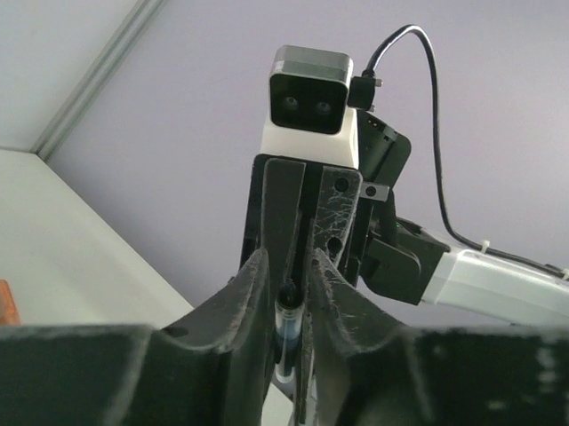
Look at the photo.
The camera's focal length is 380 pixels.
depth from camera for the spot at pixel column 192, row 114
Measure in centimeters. 76.0 cm
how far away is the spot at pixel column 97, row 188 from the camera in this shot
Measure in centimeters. 79.5 cm
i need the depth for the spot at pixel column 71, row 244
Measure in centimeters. 61.5 cm
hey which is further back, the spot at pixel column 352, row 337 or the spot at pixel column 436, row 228 The spot at pixel column 436, row 228
